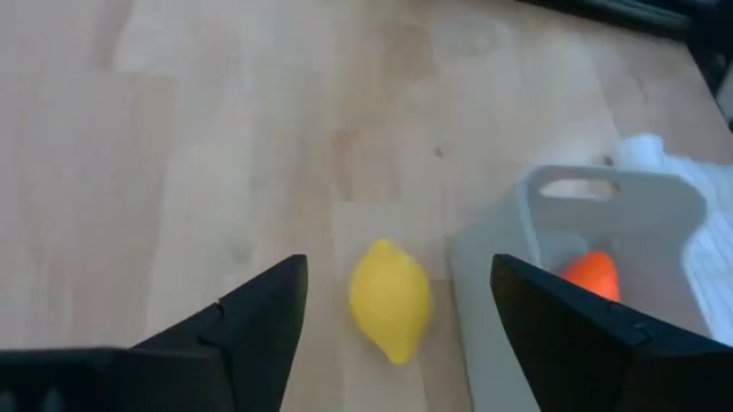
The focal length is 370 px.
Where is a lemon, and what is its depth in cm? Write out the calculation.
Position in the image: (389, 300)
Edges: (357, 264), (424, 331)
Size in pixels = sqrt((424 - 357)^2 + (331 - 264)^2) = 95 px
True size: about 4.8 cm
Distance = focal length * true size / size in pixels = 370 * 4.8 / 95 = 18.7 cm
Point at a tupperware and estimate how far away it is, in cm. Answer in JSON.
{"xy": [641, 218], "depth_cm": 23.8}
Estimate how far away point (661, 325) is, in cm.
6.5
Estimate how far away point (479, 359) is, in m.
0.20
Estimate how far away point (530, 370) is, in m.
0.09
